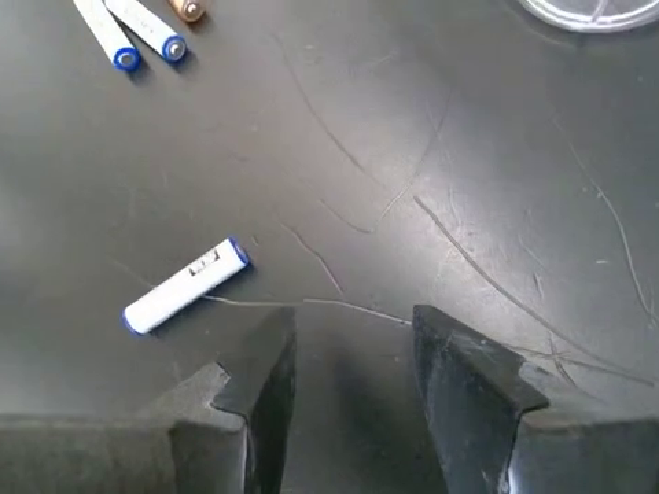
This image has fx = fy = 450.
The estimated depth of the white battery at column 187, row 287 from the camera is 0.14 m.
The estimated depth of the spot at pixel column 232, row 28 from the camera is 0.17 m.
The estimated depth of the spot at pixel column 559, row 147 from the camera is 0.14 m.
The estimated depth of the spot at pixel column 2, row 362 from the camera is 0.15 m.
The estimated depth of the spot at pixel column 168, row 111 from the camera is 0.17 m.
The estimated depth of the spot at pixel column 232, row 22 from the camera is 0.17 m.
